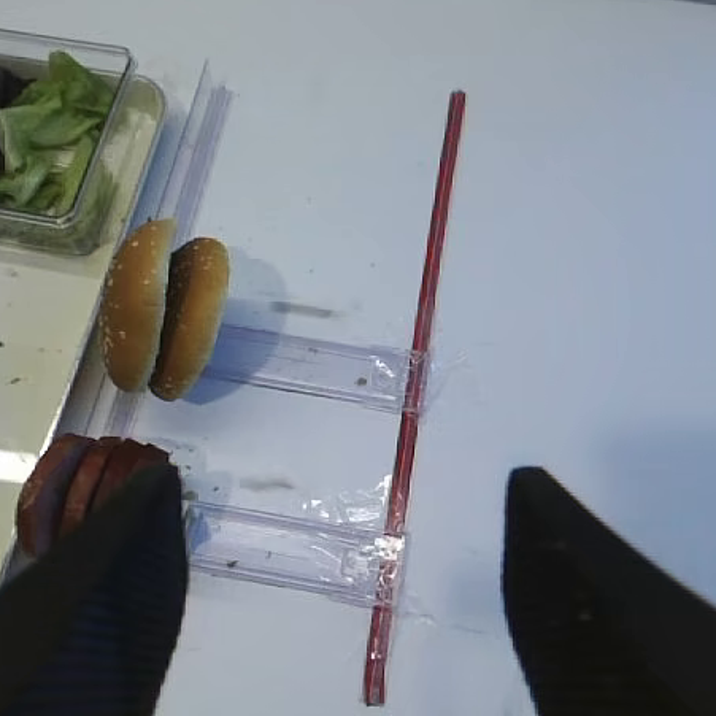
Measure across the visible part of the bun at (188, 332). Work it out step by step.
True span ≈ 8.6 cm
Opposite edges: (178, 397), (204, 239)
Apparent span = √((204 − 178)² + (397 − 239)²) = 160 px
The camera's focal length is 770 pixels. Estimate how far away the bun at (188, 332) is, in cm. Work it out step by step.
Distance = focal length × true span / apparent span = 770 × 8.6 / 160 = 41.4 cm
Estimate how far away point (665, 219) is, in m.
0.523
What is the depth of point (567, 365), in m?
0.476
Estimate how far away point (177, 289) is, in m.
0.402
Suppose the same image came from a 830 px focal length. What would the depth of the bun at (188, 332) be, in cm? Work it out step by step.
Distance = focal length × true span / apparent span = 830 × 8.6 / 160 = 44.6 cm
